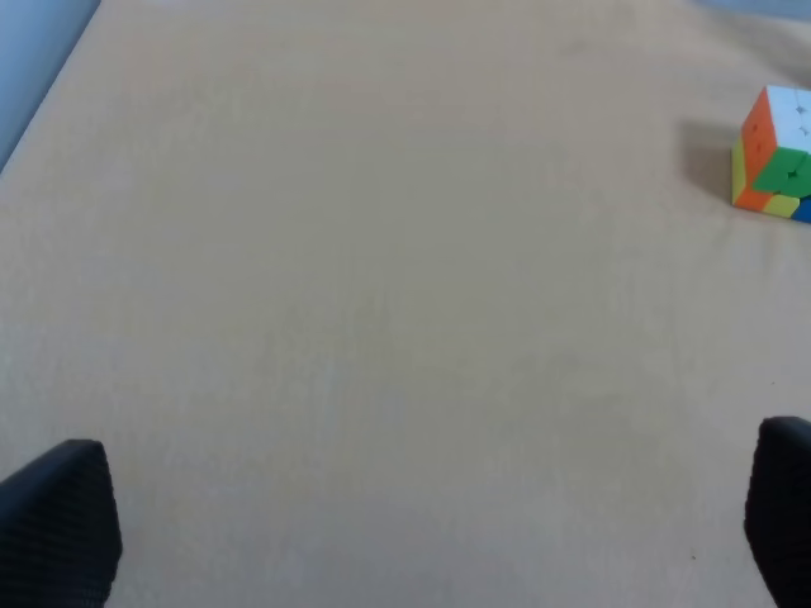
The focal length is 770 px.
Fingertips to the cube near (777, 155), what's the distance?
0.403 m.
